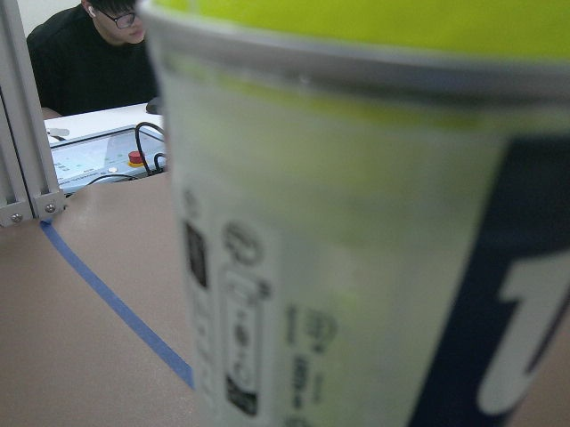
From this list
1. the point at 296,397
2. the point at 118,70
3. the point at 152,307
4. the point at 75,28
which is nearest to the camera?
the point at 296,397

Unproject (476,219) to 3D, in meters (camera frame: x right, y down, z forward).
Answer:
(0.062, 0.001, 0.134)

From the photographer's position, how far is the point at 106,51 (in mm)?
1211

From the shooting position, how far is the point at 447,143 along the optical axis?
125 mm

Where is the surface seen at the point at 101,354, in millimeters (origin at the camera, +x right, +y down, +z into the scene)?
(-130, 99, 293)

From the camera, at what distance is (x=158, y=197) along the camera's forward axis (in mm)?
500

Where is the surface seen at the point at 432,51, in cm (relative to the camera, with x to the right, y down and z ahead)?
(4.9, -5.5, 13.7)

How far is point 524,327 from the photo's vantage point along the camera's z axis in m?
0.163

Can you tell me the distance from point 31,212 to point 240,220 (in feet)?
1.259

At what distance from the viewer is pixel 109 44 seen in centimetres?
120.2

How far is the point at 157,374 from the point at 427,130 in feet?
0.798

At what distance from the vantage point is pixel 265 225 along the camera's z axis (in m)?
0.135

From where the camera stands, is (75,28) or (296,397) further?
(75,28)

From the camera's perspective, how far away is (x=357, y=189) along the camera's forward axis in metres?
0.125

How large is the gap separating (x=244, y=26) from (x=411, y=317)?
4.56 inches

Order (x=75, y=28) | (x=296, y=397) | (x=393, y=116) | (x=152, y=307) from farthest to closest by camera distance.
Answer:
(x=75, y=28) > (x=152, y=307) > (x=296, y=397) > (x=393, y=116)

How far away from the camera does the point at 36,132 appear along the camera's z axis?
409 mm

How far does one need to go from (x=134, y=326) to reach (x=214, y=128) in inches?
9.03

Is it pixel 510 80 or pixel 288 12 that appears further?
pixel 288 12

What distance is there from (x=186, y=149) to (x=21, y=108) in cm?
32.7

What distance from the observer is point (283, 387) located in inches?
6.16

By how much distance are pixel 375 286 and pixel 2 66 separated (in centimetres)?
40.1

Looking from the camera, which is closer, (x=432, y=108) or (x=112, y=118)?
(x=432, y=108)
